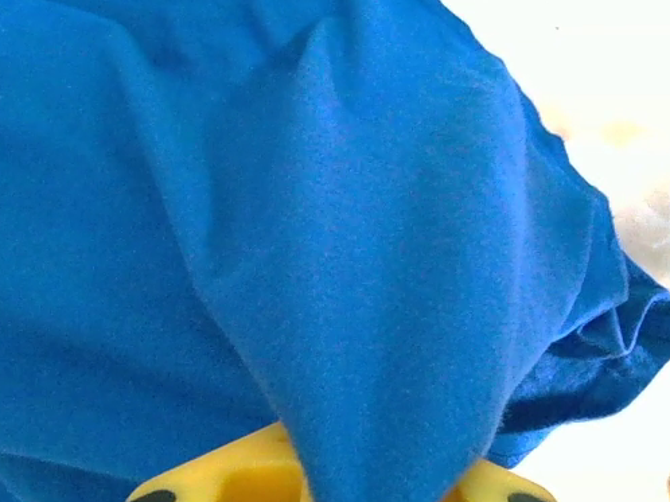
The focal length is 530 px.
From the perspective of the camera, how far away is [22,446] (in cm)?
20.4

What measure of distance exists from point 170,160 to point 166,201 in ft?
0.062

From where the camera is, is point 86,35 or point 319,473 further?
point 86,35

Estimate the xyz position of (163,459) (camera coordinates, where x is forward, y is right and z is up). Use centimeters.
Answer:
(20.1, -6.5, -7.9)

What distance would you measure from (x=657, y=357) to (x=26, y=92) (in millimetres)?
330

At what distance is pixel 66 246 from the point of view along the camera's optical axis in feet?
0.743

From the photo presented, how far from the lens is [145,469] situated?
20.0cm

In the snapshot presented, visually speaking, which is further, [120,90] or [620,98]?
[620,98]

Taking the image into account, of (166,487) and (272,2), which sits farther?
(272,2)

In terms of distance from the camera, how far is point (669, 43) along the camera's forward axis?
288 millimetres

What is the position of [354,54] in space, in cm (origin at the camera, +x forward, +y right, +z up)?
(22.5, 0.8, 8.4)

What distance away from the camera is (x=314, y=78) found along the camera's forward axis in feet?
0.698

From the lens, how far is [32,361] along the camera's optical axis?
0.695ft

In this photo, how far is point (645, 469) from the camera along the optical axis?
0.251 meters

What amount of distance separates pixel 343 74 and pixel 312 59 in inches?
0.62

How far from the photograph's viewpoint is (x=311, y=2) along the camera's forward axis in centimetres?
25.0

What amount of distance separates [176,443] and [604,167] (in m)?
0.245

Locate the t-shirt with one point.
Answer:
(250,185)
